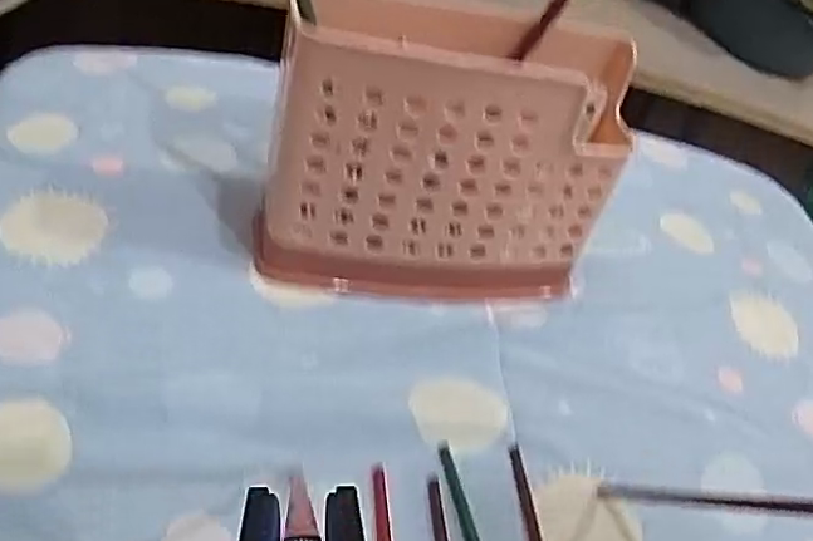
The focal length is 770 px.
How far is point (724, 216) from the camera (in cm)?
54.5
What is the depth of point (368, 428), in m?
0.352
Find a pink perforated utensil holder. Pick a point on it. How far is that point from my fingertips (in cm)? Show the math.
Where the fingertips would meet: at (300, 508), depth ≈ 13.1 cm
Pink perforated utensil holder: at (435, 163), depth ≈ 36.1 cm
Ahead = object depth − fingertip depth = 36.1 − 13.1 = 23.0 cm
Right of the fingertips ≈ 6.4 cm
Down from the fingertips ≈ -10.3 cm
Straight-line distance = √(ahead² + right² + down²) = √(23.0² + 6.4² + (-10.3)²) = 26.0 cm
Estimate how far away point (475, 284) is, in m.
0.420
